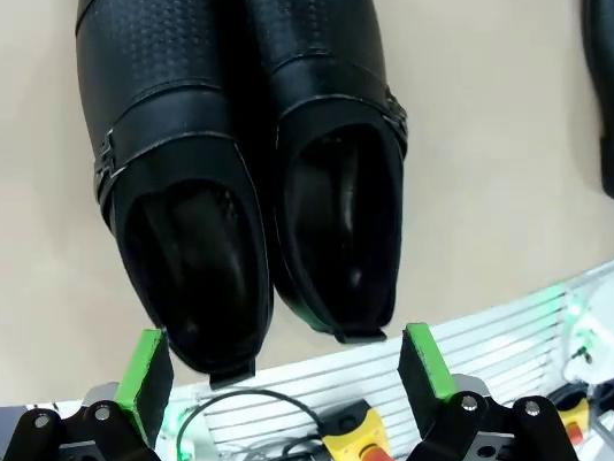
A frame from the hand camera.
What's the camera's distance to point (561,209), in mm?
approximately 347 millimetres

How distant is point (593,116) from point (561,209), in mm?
approximately 97 millimetres

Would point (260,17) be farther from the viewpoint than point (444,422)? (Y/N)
Y

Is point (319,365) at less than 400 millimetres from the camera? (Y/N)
N

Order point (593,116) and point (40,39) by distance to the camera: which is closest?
point (40,39)

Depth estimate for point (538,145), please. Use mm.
approximately 314 millimetres

